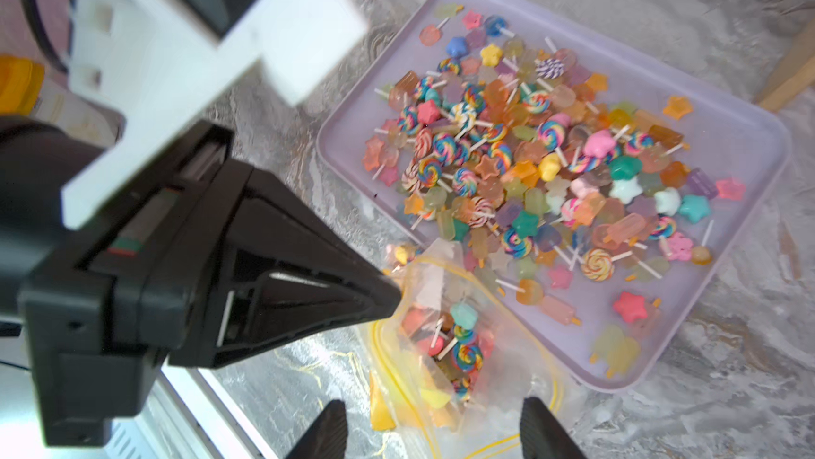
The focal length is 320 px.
I can touch the lilac tray at column 739, row 139 with my fingertips by moving 274 millimetres right, 33 millimetres up and 228 millimetres forward.
For alignment with the ziploc bag at column 455, row 411, the direction of travel is right.
The forward distance from the fingertips along the gripper's axis to the ziploc bag at column 455, row 411 is 98 millimetres.
